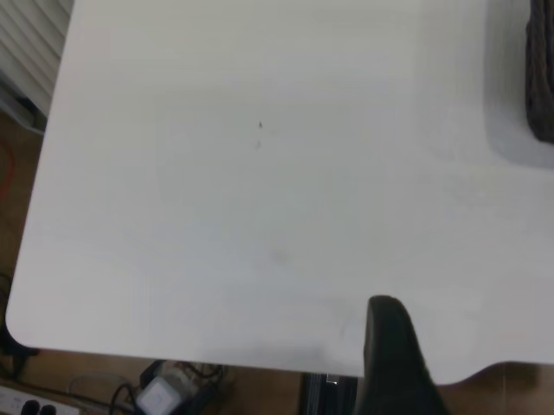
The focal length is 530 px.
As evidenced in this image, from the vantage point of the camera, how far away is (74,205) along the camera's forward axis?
512 millimetres

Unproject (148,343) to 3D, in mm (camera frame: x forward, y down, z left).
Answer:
(475, 116, 120)

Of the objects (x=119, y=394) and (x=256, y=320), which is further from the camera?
(x=119, y=394)

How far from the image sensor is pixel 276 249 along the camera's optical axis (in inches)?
19.35

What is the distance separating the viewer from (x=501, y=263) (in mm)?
479

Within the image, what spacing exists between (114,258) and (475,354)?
1.094 feet

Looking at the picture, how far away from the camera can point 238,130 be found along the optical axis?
1.719ft

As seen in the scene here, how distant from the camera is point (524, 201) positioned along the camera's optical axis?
19.40 inches

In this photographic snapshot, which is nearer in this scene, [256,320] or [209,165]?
[256,320]

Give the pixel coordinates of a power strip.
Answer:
(17,404)

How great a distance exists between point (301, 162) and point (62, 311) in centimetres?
26.0

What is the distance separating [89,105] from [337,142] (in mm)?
251

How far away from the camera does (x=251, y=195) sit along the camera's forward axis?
50.6 cm

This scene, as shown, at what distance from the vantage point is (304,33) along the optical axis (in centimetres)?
54.8

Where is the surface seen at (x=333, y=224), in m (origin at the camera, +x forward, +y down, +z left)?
(0.495, 0.010, -0.048)

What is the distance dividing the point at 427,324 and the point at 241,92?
0.932ft

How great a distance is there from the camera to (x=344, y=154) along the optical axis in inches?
20.17
